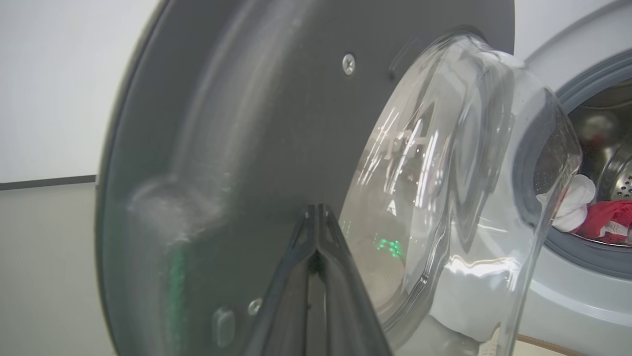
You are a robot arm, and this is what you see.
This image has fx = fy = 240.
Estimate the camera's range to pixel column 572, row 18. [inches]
10.5 inches.
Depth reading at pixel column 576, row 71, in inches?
11.6 inches.
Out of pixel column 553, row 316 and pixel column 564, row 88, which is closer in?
Pixel column 564, row 88.
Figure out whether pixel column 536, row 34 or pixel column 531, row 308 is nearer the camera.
Pixel column 536, row 34.
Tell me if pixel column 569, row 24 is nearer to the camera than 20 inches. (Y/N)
Y.
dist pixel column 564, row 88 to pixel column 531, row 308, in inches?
15.1 inches.
